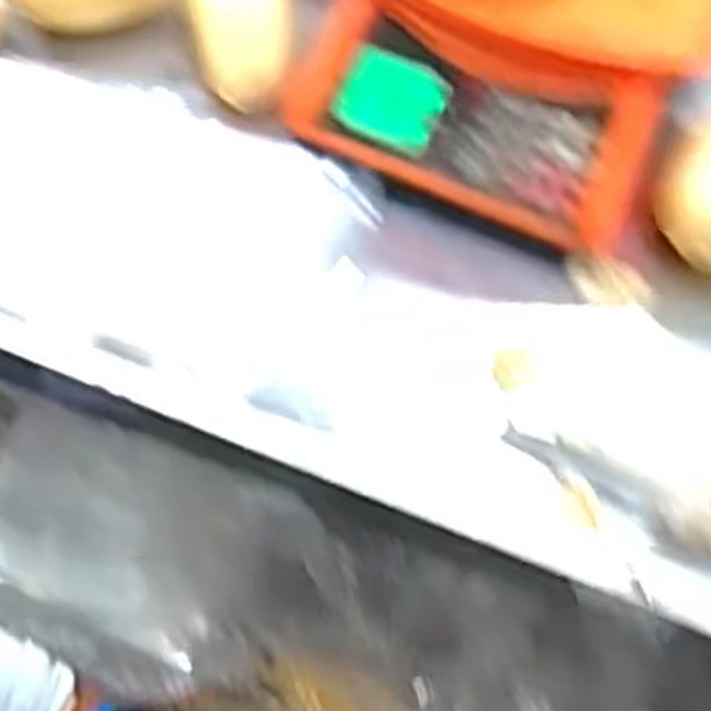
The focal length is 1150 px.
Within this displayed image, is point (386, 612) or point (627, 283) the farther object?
point (386, 612)

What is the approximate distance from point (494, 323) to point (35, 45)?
414 mm

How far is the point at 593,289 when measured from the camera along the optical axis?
2.507 feet

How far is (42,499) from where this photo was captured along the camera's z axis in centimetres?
117.0

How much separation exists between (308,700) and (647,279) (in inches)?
21.15

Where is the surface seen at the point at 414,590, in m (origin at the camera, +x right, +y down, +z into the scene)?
(0.047, 0.189, 0.928)

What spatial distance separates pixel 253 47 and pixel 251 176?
0.111 meters

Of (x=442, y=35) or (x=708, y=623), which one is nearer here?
(x=708, y=623)

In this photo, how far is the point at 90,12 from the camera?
87.3cm

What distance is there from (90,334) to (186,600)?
0.501 m

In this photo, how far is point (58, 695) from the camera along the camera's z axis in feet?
1.397

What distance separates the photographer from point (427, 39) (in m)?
0.774

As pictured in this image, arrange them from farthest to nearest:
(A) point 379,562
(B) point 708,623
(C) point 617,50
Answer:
1. (A) point 379,562
2. (C) point 617,50
3. (B) point 708,623

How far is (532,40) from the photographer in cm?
76.1

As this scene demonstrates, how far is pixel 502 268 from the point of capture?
0.776m

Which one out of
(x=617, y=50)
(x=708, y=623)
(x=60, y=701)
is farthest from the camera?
(x=617, y=50)

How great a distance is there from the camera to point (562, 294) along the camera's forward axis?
2.522ft

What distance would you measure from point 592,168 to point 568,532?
25.3 cm

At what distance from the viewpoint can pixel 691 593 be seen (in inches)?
24.19

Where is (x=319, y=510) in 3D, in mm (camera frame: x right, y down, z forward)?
(-30, 128, 942)

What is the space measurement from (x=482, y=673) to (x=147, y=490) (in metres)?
0.409

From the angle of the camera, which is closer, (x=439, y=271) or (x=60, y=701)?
(x=60, y=701)

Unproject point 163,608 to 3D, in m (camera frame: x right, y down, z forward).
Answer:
(-0.189, 0.250, 1.124)
